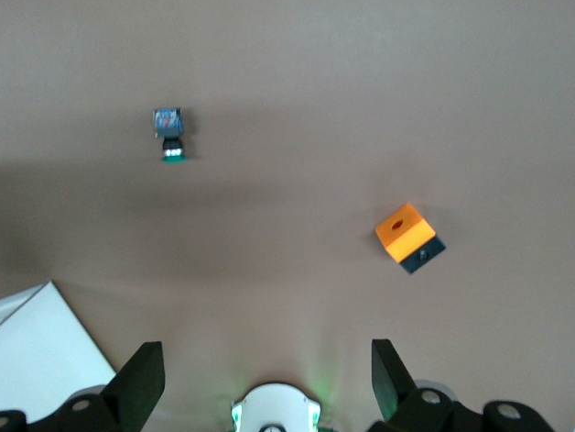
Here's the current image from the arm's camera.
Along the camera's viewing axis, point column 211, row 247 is 62.4 centimetres out.
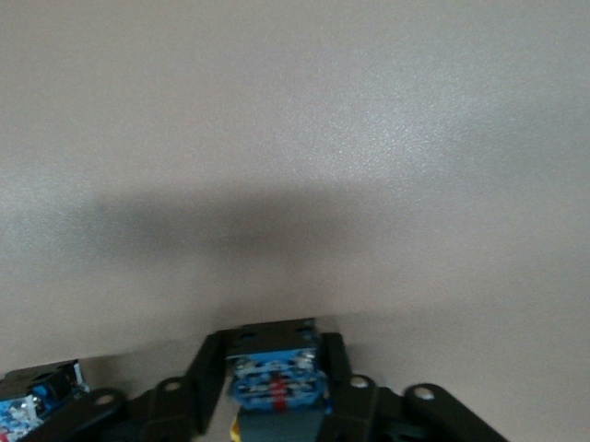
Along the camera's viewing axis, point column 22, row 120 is 15.2 centimetres out.
